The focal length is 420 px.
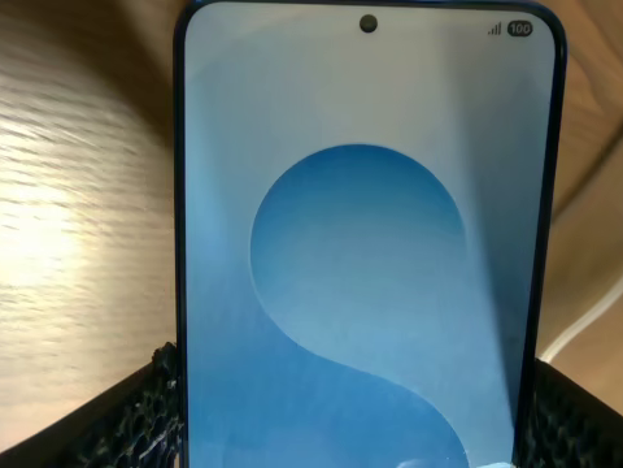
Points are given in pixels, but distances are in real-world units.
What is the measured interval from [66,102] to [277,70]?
5.8 centimetres

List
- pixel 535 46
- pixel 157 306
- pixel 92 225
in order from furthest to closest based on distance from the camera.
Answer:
1. pixel 157 306
2. pixel 92 225
3. pixel 535 46

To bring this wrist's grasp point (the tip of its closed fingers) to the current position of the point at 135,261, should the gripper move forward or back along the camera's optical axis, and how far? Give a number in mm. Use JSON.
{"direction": "forward", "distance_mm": 51}

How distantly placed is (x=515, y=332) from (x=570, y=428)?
2.0cm

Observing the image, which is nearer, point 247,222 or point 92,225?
point 247,222

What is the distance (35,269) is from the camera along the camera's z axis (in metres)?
0.131

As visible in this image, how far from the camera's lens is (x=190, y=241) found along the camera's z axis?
0.088m

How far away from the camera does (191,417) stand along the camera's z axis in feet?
0.305

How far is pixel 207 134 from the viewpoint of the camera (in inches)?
3.33

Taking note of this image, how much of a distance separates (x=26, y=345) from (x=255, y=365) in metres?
0.100

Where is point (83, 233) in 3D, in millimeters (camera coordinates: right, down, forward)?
(-67, 0, 131)

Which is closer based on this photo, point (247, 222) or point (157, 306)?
point (247, 222)

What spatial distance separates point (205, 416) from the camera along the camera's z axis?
9.3cm

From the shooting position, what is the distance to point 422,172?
81 millimetres

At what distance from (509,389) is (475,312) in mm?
18

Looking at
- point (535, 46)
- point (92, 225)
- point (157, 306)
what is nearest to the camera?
point (535, 46)

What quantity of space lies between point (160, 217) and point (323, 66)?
81 mm

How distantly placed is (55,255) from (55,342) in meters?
0.038

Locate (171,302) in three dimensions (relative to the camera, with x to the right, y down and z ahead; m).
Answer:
(-0.052, 0.026, 0.164)

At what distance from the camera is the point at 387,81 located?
0.261 ft

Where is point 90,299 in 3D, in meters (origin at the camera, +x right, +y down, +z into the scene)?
(-0.073, 0.022, 0.147)

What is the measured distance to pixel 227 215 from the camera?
0.283 feet

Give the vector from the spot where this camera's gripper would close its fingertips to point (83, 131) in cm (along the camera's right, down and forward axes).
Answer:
(-6.7, -6.0, 1.8)

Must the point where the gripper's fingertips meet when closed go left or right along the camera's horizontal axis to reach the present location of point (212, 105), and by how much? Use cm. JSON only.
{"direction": "left", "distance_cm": 2.8}

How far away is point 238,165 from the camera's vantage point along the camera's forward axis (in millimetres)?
85

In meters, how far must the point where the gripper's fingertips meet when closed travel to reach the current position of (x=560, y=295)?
0.363
